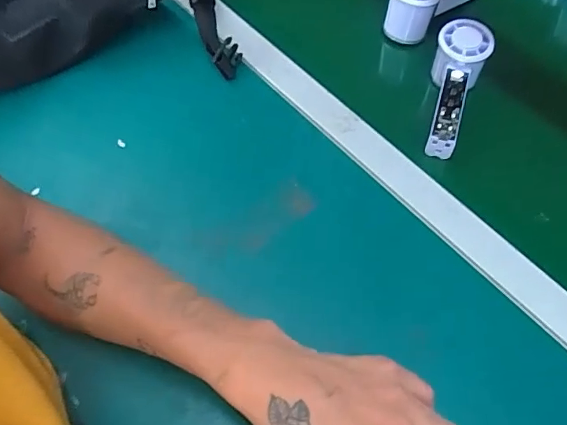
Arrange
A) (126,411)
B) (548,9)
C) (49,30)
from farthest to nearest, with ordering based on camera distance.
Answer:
(548,9) > (49,30) > (126,411)

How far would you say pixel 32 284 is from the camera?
0.36 meters

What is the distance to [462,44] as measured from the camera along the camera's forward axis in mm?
507

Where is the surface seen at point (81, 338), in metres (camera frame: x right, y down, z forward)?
(-0.163, 0.103, 0.410)

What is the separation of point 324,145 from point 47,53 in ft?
1.06

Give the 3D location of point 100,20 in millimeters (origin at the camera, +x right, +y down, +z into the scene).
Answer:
(-199, -210, 555)

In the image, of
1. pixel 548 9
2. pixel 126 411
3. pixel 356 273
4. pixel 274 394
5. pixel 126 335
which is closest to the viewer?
pixel 274 394

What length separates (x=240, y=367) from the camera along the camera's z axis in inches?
11.43

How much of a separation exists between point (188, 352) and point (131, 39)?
402mm

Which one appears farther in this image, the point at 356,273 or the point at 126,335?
the point at 356,273

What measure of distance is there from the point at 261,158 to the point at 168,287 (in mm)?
205

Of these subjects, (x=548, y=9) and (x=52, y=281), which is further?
(x=548, y=9)

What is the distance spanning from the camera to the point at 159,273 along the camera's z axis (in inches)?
13.86

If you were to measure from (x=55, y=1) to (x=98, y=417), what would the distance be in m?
0.42

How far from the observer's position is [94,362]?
1.315ft

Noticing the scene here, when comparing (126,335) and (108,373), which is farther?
(108,373)

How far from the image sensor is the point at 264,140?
0.52 m

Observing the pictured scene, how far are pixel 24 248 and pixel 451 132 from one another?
0.38 metres

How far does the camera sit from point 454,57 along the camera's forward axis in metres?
0.50

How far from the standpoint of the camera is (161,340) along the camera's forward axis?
1.047 ft

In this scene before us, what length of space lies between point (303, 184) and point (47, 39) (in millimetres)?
328

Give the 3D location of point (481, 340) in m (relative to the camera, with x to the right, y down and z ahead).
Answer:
(0.170, 0.110, 0.402)

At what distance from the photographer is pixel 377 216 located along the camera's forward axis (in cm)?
43.6
